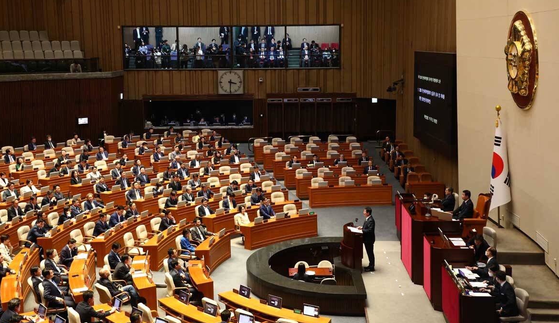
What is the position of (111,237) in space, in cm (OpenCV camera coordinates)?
(-350, 158, 1407)

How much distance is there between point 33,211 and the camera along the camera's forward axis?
15158 millimetres

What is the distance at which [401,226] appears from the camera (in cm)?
1471

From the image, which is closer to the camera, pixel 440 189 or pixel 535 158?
pixel 535 158

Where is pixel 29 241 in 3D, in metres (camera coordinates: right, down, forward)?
(-5.05, 1.61, 13.61)

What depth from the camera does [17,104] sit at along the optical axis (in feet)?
80.3

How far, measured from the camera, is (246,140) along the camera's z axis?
2908cm

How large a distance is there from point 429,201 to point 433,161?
6724 mm

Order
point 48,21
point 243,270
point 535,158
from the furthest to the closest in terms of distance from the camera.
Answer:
point 48,21 > point 243,270 > point 535,158

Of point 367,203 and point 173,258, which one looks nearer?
point 173,258

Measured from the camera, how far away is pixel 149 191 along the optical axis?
58.0ft

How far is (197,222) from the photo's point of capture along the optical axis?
47.7 feet

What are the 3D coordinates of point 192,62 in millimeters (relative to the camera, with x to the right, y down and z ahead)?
(-3687, -4173, 28402)

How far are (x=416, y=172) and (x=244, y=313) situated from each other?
43.1 ft

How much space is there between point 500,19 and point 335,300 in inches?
249

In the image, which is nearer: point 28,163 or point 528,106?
point 528,106

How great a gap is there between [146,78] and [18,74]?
5.70 meters

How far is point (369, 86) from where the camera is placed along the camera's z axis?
93.3ft

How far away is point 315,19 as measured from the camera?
28.2 m

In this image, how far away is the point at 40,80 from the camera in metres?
24.7

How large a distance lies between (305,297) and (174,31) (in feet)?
62.0

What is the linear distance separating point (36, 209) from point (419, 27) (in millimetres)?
13773

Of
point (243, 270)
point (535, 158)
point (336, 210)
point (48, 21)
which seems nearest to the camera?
point (535, 158)
